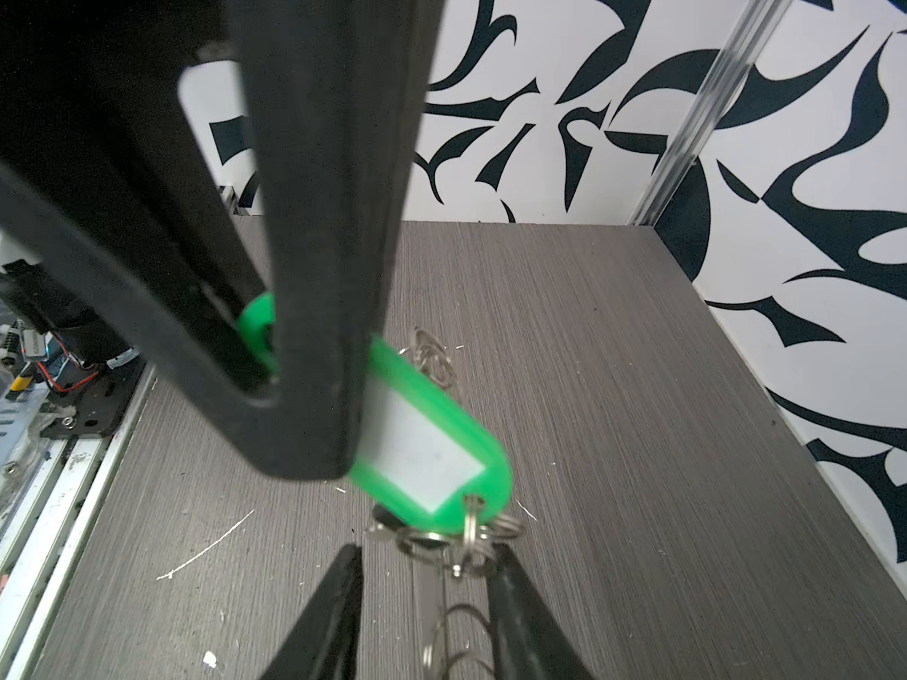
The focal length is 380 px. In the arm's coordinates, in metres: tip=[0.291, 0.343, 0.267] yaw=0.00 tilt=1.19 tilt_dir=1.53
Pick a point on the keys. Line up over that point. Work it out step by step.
Keys: pixel (438, 465)
Where the gripper would land: (423, 561)
Offset right in the picture ~ -0.003 m
Offset up in the picture ~ 0.002 m
Picture right, in the arm's axes = (cos(yaw), sin(yaw)) = (cos(0.00), sin(0.00)) = (1.000, 0.000)
Picture up, in the arm's axes = (-sin(yaw), cos(yaw)) = (0.000, 1.000)
Move = offset right * picture right + offset up * picture up = -0.003 * (1.000, 0.000) + 0.002 * (0.000, 1.000) = (-0.003, 0.002) m
New position = tip + move = (0.291, 0.343) + (-0.003, 0.002) = (0.288, 0.345) m
Length of the move = sqrt((-0.003)**2 + 0.002**2) = 0.004 m
Lined up before the move (within 0.02 m)? 0.004 < 0.02, so yes
